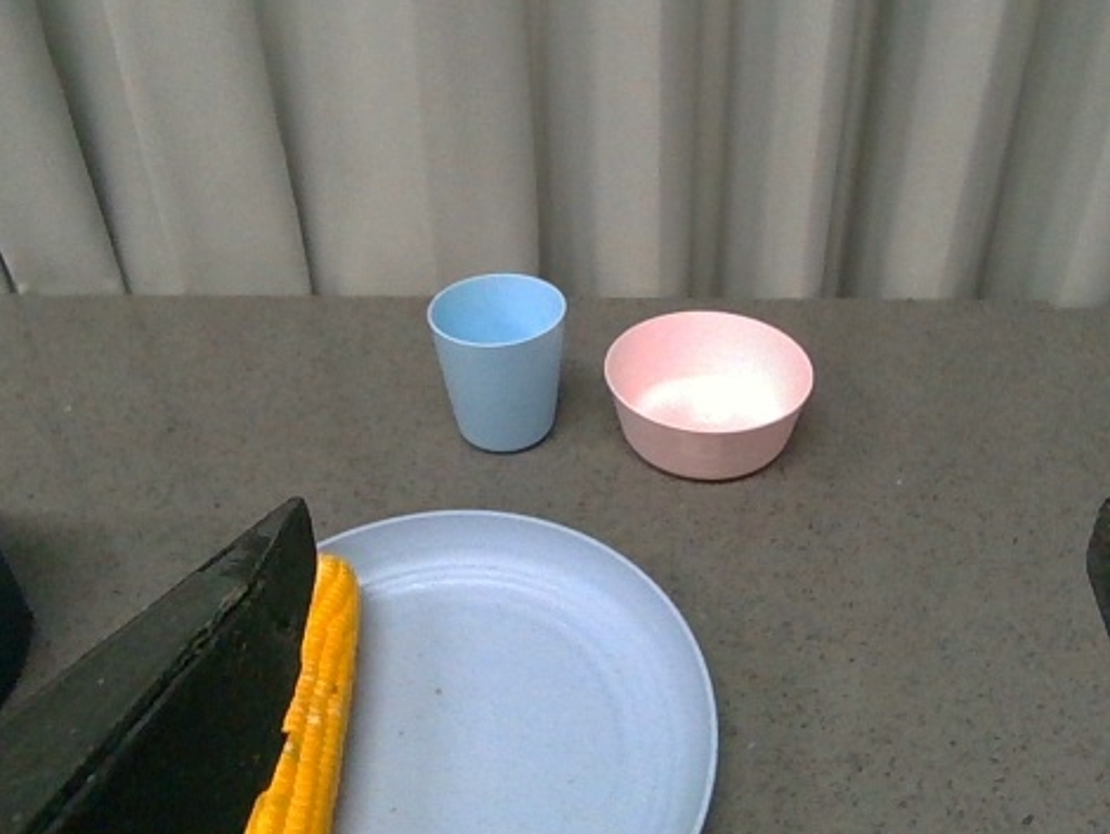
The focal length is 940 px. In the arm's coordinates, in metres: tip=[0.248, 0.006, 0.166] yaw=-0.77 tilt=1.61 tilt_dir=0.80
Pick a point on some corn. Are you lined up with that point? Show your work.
Corn: pixel (286, 832)
Spot straight below the gripper: below the image
Gap right in the image ≈ -0.121 m
Gap up in the image ≈ 0.116 m
Image right, in the arm's axes = (cos(yaw), sin(yaw)) = (cos(-0.77), sin(-0.77)) = (0.718, -0.696)
Image up, in the arm's axes = (-sin(yaw), cos(yaw)) = (0.696, 0.718)
Move = gap right * image right + gap up * image up = -0.121 * (0.718, -0.696) + 0.116 * (0.696, 0.718) = (-0.006, 0.168) m
Goal = tip + move = (0.248, 0.006) + (-0.006, 0.168) = (0.242, 0.174) m
Length of the move = sqrt((-0.006)^2 + 0.168^2) = 0.168 m
Lined up (within 0.02 m)? 0.168 >= 0.02, so no
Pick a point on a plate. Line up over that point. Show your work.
Plate: pixel (534, 695)
Spot straight below the gripper: below the image
Gap right in the image ≈ -0.046 m
Gap up in the image ≈ 0.199 m
Image right, in the arm's axes = (cos(yaw), sin(yaw)) = (cos(-0.77), sin(-0.77)) = (0.718, -0.696)
Image up, in the arm's axes = (-sin(yaw), cos(yaw)) = (0.696, 0.718)
Move = gap right * image right + gap up * image up = -0.046 * (0.718, -0.696) + 0.199 * (0.696, 0.718) = (0.105, 0.175) m
Goal = tip + move = (0.248, 0.006) + (0.105, 0.175) = (0.353, 0.181) m
Length of the move = sqrt(0.105^2 + 0.175^2) = 0.204 m
Lined up to begin with (within 0.02 m)? 0.204 >= 0.02, so no
